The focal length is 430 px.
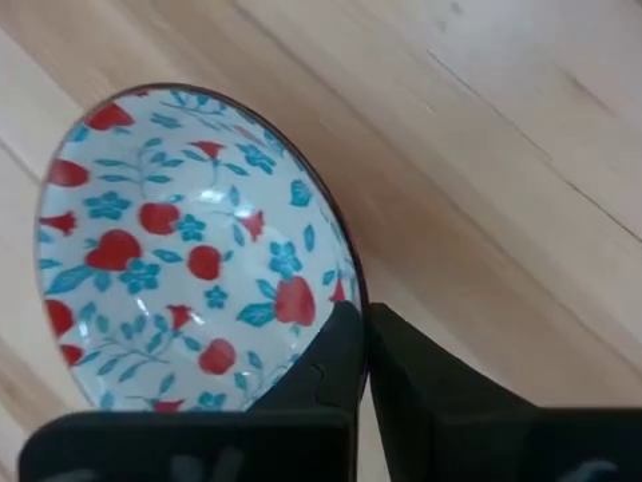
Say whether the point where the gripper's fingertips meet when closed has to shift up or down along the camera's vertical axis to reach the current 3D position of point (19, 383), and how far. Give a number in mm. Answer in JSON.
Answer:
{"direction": "down", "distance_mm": 61}

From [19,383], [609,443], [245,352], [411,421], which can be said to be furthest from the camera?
[19,383]

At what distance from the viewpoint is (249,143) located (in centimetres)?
13.0

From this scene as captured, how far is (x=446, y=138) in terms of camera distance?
0.149 metres

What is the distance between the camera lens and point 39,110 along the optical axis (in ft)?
0.652

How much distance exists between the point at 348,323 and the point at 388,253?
0.075 metres

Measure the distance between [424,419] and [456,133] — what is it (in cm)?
11.1

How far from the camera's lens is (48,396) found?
0.771 feet

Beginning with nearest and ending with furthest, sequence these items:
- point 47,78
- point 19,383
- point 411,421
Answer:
1. point 411,421
2. point 47,78
3. point 19,383

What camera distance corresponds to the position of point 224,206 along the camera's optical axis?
0.146 m

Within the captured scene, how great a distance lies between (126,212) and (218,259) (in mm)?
34

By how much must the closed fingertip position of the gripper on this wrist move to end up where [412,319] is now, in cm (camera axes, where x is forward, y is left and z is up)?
(5.5, -2.4, -1.1)

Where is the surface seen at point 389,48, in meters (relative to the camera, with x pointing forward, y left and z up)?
(0.149, -0.024, 0.066)

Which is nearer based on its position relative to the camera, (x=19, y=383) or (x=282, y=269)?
(x=282, y=269)

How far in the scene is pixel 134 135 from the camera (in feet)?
0.435

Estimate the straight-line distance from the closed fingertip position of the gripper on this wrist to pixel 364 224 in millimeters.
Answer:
60

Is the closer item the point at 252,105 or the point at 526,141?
the point at 526,141

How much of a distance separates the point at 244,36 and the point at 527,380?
0.540 ft

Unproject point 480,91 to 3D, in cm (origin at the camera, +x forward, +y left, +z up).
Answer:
(14.3, -5.3, 4.9)

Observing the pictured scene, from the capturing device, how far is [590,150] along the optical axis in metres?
0.136

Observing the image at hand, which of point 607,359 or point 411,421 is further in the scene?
point 607,359

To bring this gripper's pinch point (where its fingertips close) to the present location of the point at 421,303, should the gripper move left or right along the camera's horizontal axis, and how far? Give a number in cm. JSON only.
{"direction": "right", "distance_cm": 2.7}

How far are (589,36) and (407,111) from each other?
0.058 metres

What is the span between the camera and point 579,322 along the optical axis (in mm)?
147

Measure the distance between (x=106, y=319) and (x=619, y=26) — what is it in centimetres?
18.6

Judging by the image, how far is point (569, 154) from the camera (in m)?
0.138

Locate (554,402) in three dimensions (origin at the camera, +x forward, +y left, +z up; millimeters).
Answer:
(154, -84, -58)
